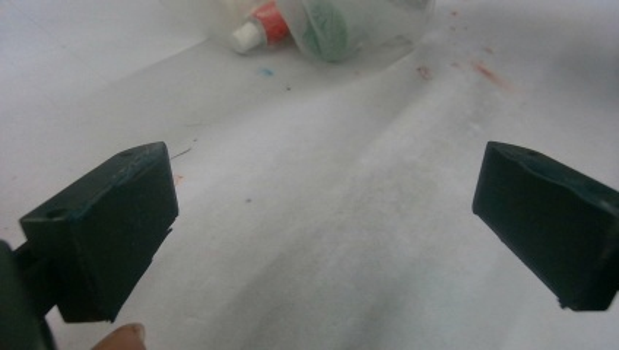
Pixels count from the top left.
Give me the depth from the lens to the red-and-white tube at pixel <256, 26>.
Approx. 213 mm.

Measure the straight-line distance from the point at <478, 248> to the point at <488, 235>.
Approx. 9 mm.

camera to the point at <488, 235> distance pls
Approx. 138 mm.

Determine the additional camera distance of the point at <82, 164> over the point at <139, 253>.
Approx. 78 mm.

